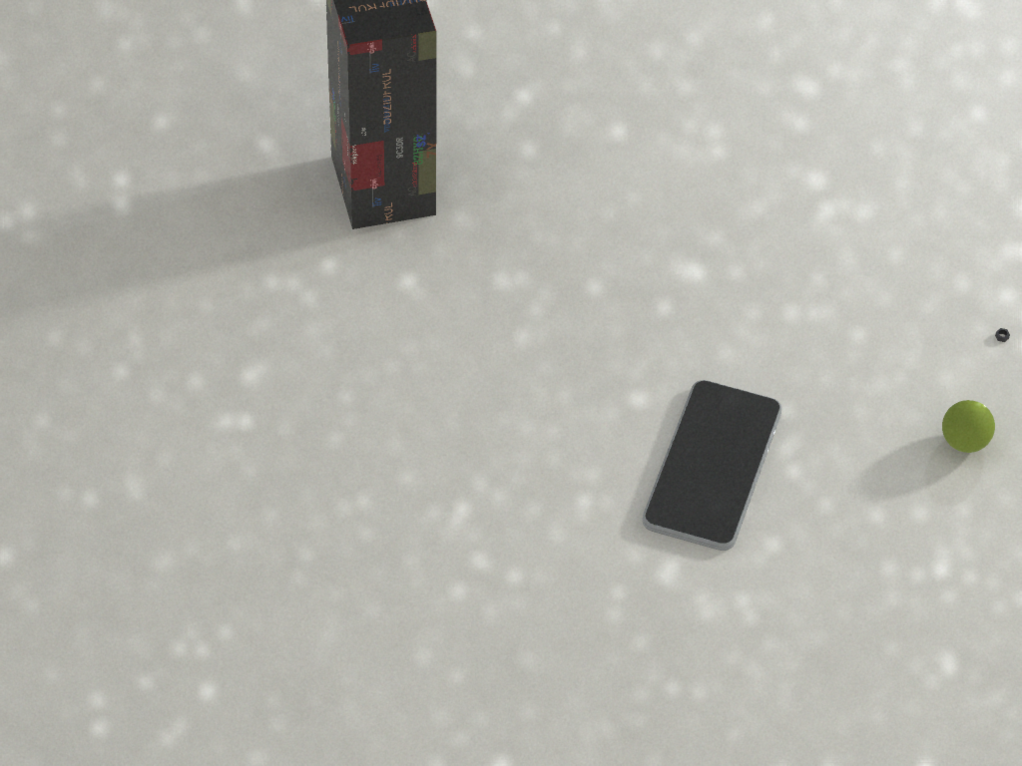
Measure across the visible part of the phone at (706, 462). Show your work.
Physical span: about 7.1 cm
Edge pixels: (668, 449), (756, 480)
Apparent span = sqrt((756 - 668)^2 + (480 - 449)^2) = 93 px
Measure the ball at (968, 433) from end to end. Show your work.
Physical span: about 3.9 cm
Edge pixels: (968, 400), (968, 452)
Apparent span = 452 - 400 = 52 px
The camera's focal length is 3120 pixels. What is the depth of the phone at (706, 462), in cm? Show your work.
Depth = focal length * physical span / apparent span = 3120 * 7.1 / 93 = 238.2 cm
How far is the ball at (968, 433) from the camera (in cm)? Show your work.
Depth = focal length * physical span / apparent span = 3120 * 3.9 / 52 = 234.0 cm
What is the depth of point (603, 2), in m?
2.666
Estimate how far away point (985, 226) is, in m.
2.515
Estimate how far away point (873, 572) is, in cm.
229.9
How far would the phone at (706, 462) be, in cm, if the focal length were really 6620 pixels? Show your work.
Depth = focal length * physical span / apparent span = 6620 * 7.1 / 93 = 505.4 cm
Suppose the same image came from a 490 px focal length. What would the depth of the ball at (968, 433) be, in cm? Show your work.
Depth = focal length * physical span / apparent span = 490 * 3.9 / 52 = 36.8 cm
